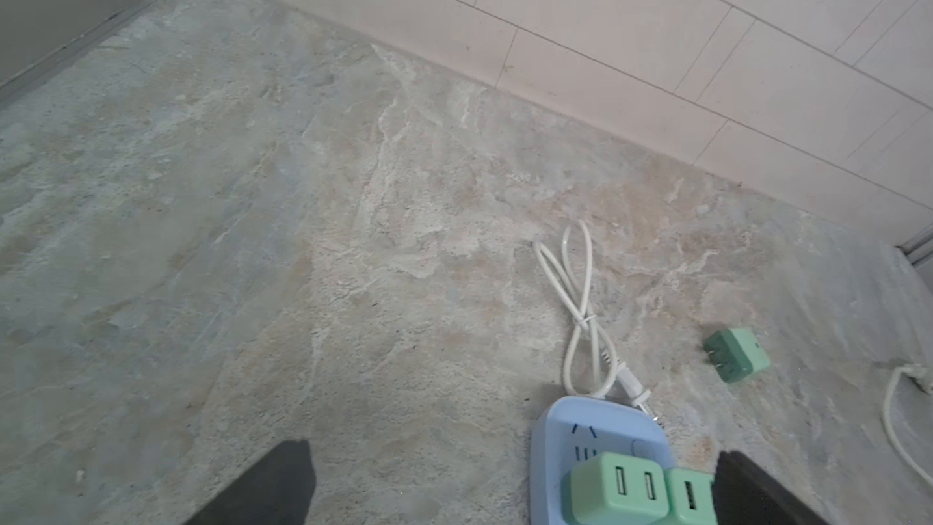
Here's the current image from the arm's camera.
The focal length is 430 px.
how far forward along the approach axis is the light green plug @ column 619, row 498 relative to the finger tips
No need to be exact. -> about 8 cm
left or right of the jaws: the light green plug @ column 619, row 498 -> right
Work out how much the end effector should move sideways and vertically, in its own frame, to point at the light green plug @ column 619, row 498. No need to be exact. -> right 6 cm and down 13 cm
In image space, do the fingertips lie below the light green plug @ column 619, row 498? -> no
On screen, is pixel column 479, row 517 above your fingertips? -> no
